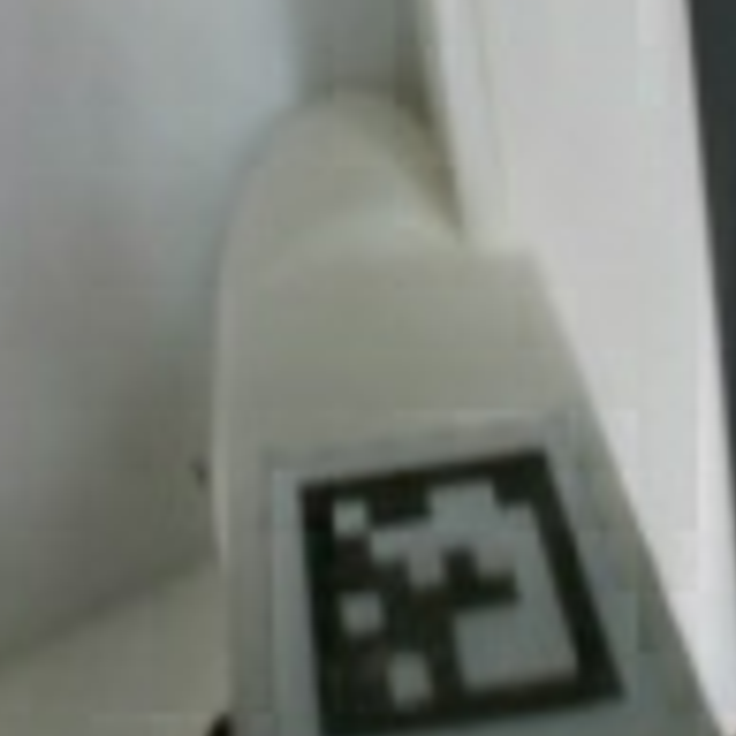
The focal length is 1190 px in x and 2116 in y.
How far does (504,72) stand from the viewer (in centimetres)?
11.9

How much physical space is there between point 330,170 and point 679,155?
38 mm

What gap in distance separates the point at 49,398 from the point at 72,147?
0.018 m

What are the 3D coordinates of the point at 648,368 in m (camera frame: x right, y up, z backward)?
(0.030, 0.000, -0.126)

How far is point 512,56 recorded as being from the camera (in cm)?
11.8

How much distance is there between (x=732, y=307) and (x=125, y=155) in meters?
0.080

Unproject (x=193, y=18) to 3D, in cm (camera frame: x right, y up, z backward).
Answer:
(-2.1, 2.3, -14.2)

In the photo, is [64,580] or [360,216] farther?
[64,580]

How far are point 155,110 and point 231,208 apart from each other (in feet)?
0.037

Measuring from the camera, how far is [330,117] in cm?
14.1

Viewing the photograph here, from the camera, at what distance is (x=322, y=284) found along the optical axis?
101mm

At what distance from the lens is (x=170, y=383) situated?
15.1cm

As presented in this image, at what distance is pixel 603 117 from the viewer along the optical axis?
0.392 ft

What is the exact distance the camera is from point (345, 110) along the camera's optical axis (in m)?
0.142

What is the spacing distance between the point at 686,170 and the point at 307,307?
0.045m

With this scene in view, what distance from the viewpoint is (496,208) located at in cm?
12.2

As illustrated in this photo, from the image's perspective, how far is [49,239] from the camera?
0.146 metres

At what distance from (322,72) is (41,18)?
1.30 inches

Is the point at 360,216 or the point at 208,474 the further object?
the point at 208,474

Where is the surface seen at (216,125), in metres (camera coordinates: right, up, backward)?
(-0.018, 0.017, -0.145)
